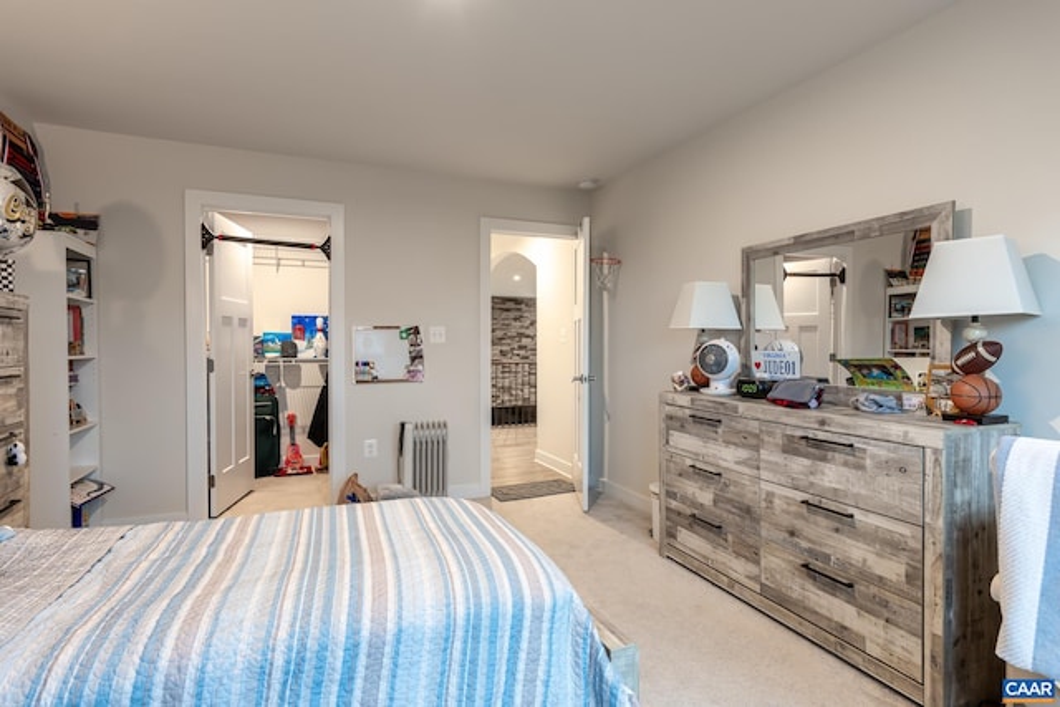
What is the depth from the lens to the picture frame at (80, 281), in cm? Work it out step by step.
Opposite edges: (79, 260), (79, 297)
Physical size parallel to the image plane ≈ 21.5 cm
Size in the image = 297 − 260 = 37 px
Focal length ≈ 530 px
Depth = focal length × physical size / size in the image = 530 × 21.5 / 37 = 308.0 cm
